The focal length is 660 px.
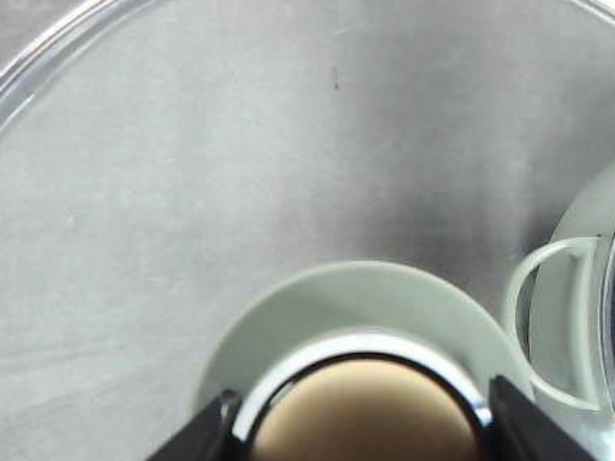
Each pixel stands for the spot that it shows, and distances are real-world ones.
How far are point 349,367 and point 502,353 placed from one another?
1.68 inches

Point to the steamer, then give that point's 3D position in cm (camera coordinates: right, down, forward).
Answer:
(588,315), at (11.6, 3.5, 26.2)

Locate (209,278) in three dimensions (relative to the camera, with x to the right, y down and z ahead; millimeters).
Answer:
(-61, 30, 421)

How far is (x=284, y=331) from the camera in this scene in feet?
0.385

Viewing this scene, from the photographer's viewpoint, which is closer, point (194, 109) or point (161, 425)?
point (161, 425)

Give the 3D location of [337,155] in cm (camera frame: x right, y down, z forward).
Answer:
(2.0, -4.9, 42.7)

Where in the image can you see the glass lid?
[255, 127]

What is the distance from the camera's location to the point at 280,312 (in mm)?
121

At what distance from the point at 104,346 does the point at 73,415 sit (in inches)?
1.74

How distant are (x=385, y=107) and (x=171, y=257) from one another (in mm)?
168

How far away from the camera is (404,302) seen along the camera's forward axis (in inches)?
4.58

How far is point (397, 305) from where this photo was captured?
115mm

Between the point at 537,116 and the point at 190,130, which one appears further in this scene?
the point at 190,130

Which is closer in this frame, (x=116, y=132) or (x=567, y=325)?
(x=567, y=325)

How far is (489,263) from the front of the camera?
400mm

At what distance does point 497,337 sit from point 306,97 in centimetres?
33.4

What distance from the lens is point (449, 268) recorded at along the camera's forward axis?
15.86 inches

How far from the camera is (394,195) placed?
0.417 meters

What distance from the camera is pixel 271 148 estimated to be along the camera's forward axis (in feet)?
1.424
